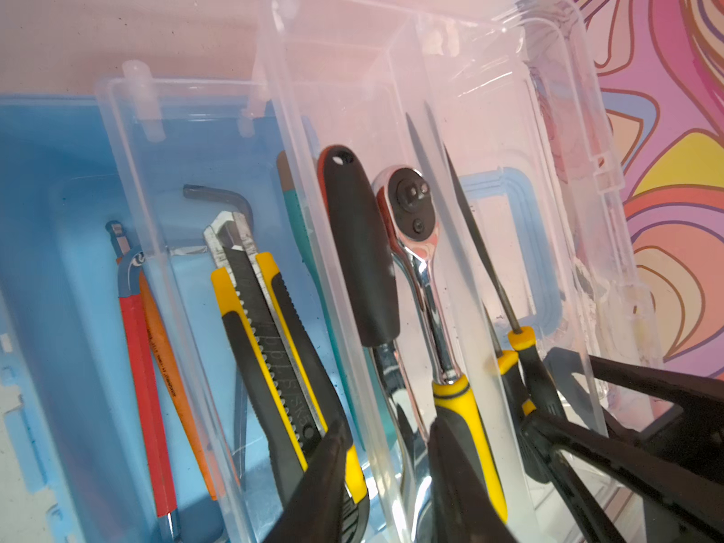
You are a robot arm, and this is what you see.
* **viewer distance to pixel column 228, row 297:** 0.145 meters.
* **closest to lens, pixel column 140, row 492 or pixel column 636, row 158:** Pixel column 140, row 492.
* **pixel column 354, row 221 distance from viewpoint:** 0.110 meters.
* **depth at pixel column 40, row 61:** 0.198 meters.
* **measured depth of pixel column 151, row 326:** 0.205 meters.
* **measured depth of pixel column 680, row 128:** 0.354 meters.
* **pixel column 40, row 61 ↔ pixel column 636, row 158 distance:** 0.619 meters.
